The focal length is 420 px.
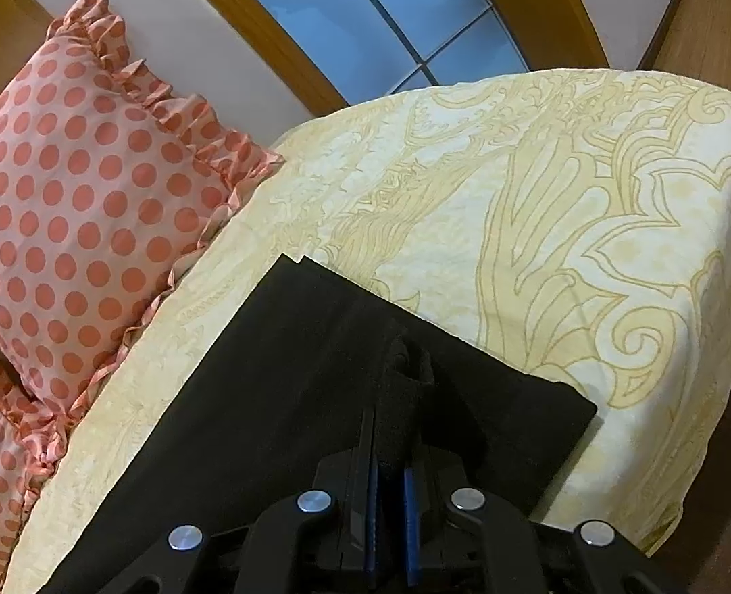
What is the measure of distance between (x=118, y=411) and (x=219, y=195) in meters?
0.261

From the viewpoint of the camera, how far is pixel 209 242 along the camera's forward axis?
423 millimetres

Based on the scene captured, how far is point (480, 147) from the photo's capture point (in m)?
0.209

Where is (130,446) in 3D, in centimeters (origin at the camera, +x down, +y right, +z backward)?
(10.4, -16.9, -25.1)

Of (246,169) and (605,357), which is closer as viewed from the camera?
(605,357)

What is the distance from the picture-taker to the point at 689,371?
9.2 centimetres

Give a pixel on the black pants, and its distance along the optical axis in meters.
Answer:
[323, 388], 0.155 meters

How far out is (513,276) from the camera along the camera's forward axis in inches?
5.53

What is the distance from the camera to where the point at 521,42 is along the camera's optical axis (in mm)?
1274

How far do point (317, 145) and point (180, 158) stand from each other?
0.565 feet

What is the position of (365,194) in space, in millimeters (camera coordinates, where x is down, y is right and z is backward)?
(-63, 0, -253)

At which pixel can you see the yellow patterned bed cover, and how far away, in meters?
(560, 199), 0.150 meters

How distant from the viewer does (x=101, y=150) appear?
0.379 meters

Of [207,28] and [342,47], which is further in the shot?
[342,47]

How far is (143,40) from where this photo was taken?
48.7cm

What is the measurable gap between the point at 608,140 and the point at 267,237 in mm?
240

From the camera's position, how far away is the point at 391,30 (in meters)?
1.054

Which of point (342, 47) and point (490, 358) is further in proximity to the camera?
point (342, 47)

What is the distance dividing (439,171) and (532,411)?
15.2 cm
